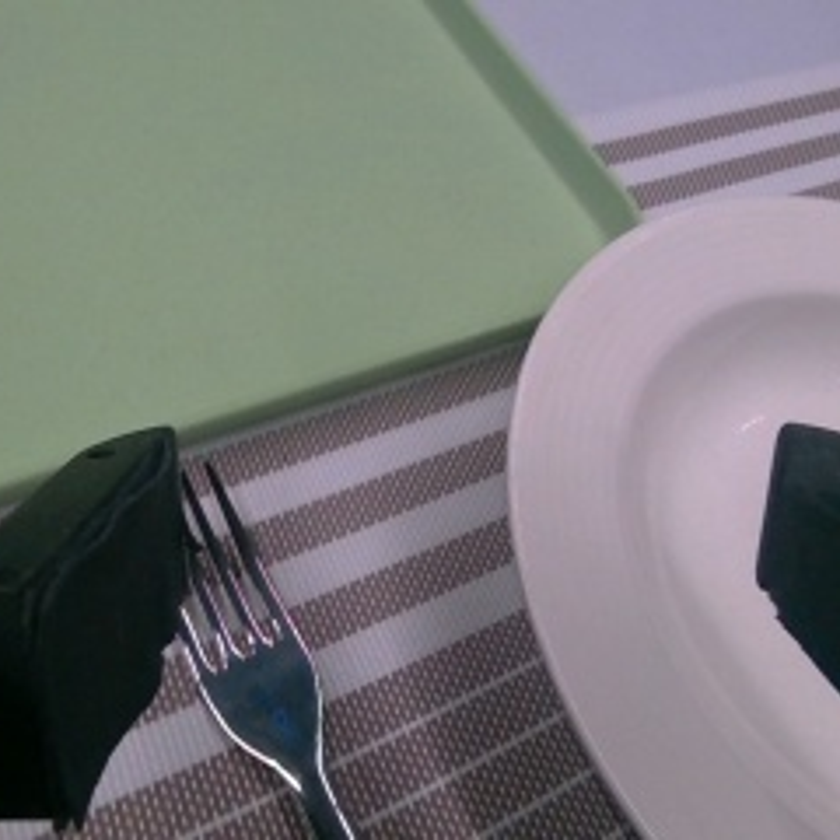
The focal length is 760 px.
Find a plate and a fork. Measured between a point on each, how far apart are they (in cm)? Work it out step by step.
Plate: at (771, 309), depth ≈ 21.2 cm
Fork: at (246, 652), depth ≈ 16.5 cm
Offset in the image plane ≈ 15.9 cm
Depth offset = 21.2 − 16.5 = 4.7 cm
Straight-line distance = √(offset in the image plane² + depth offset²) = √(15.9² + 4.7²) = 16.6 cm
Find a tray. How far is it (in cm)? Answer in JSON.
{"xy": [57, 225], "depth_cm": 21.6}
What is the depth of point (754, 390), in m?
0.21
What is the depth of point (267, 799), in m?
0.15
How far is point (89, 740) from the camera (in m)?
0.07
